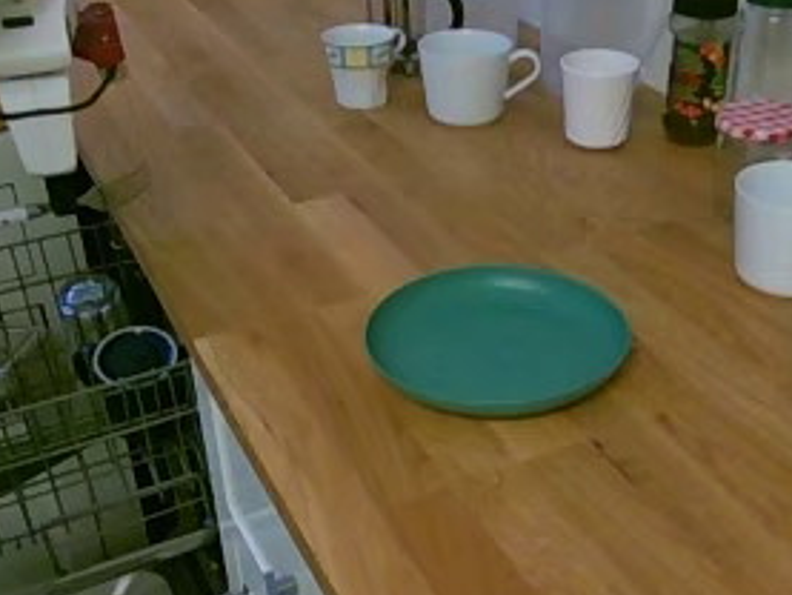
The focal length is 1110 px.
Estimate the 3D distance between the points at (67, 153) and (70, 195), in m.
0.133
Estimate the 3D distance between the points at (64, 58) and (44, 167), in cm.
8.5
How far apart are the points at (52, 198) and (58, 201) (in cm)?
0.6
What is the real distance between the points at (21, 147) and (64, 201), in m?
0.144
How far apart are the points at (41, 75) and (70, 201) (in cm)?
17.4
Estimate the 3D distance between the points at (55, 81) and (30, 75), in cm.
1.8
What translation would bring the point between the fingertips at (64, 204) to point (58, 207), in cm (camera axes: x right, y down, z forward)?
-0.1, 0.4, -1.0
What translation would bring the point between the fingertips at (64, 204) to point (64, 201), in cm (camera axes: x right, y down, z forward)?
0.5, -0.1, -1.3
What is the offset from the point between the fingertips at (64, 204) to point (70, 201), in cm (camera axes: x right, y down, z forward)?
0.9, -0.1, -1.0
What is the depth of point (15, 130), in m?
0.813
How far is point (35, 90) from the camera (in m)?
0.807
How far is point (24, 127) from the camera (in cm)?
81.4
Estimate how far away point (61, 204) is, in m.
0.965
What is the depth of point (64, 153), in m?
0.836
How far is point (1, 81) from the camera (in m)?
0.803
